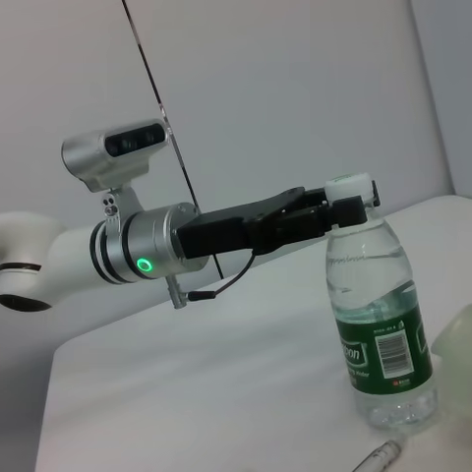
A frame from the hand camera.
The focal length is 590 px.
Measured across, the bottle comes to 6 cm.
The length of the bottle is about 18 cm.
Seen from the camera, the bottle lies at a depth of 39 cm.
